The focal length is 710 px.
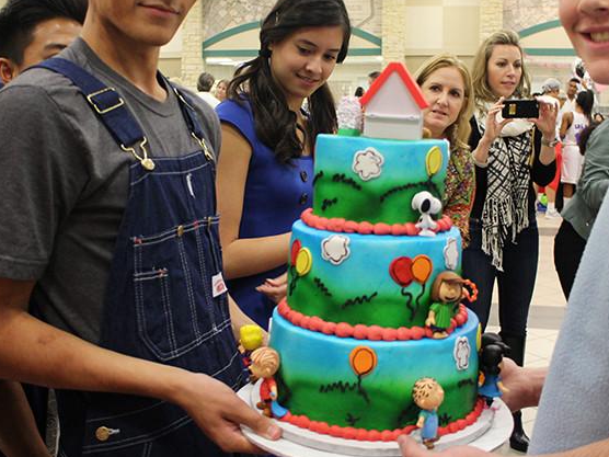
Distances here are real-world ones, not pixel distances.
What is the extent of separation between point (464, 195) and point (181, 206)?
7.20ft

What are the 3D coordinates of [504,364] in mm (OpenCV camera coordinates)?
(490, 332, 1758)

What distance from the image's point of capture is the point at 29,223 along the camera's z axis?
1.25m

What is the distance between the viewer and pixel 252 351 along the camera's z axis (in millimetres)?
1638

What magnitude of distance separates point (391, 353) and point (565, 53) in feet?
49.4

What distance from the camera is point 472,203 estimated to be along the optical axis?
11.5 ft

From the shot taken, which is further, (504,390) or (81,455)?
(504,390)

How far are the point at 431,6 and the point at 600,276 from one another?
1583cm

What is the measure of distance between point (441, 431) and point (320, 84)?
1462 millimetres

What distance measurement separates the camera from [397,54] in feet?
52.5

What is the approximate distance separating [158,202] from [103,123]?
0.18m

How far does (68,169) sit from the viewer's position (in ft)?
4.22

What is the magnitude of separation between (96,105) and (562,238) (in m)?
3.01

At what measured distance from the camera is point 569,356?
1.14 metres

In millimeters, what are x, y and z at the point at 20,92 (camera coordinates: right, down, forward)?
(-503, -241, 1258)

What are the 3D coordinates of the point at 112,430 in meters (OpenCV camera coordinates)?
(-0.37, 0.39, 1.39)

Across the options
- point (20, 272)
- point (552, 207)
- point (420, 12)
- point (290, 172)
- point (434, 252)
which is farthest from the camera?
point (420, 12)

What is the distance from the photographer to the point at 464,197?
11.2 feet

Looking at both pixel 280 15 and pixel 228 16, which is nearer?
pixel 280 15

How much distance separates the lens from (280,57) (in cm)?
241

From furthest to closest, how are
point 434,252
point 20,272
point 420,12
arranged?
point 420,12 → point 434,252 → point 20,272

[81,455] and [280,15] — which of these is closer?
[81,455]

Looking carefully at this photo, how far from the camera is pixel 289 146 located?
2.33 meters
